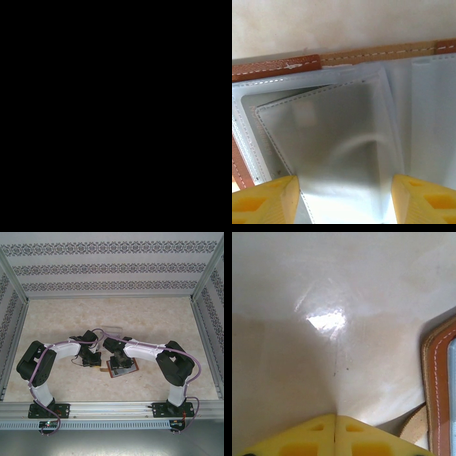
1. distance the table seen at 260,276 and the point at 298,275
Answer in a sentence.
They're about 0.4 inches apart.
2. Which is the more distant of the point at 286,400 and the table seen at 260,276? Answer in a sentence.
The point at 286,400 is the more distant one.
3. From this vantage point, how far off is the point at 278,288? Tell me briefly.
2.4 inches.
